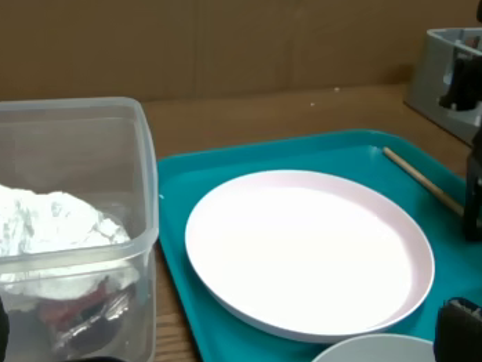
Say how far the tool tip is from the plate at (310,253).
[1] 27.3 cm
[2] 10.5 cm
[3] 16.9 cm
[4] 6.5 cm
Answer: [1] 27.3 cm
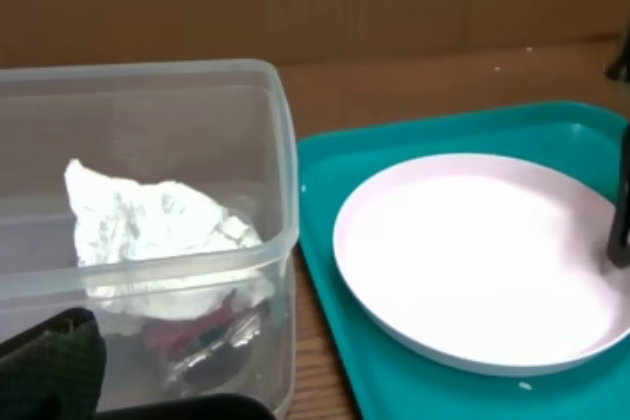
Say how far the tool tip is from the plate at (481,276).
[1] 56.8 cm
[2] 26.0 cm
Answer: [2] 26.0 cm
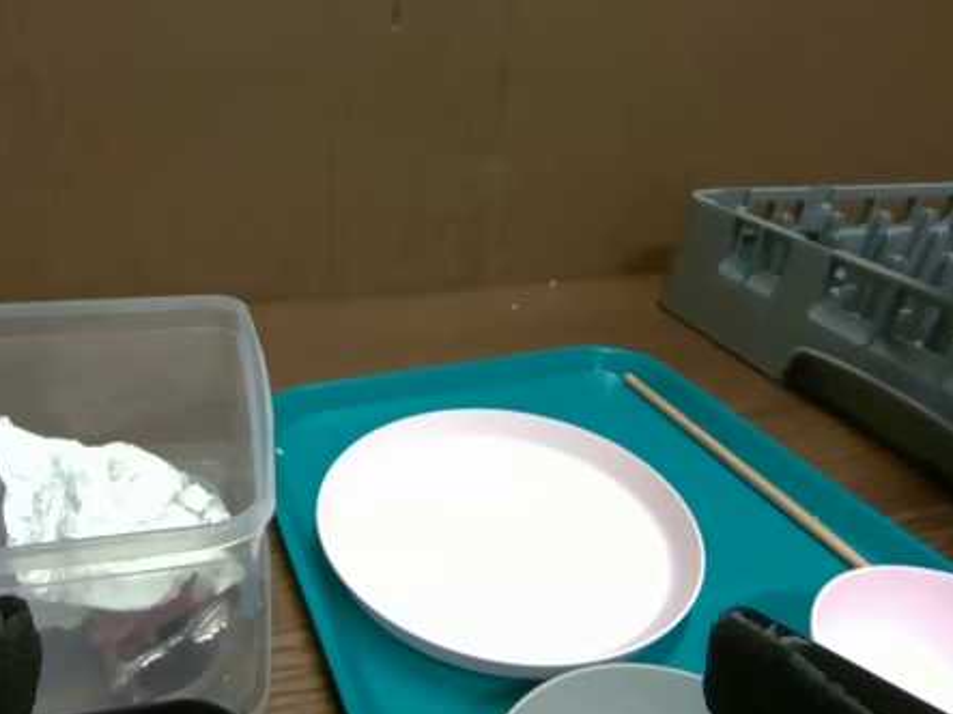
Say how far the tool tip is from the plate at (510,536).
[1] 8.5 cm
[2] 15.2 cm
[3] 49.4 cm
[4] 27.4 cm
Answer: [4] 27.4 cm
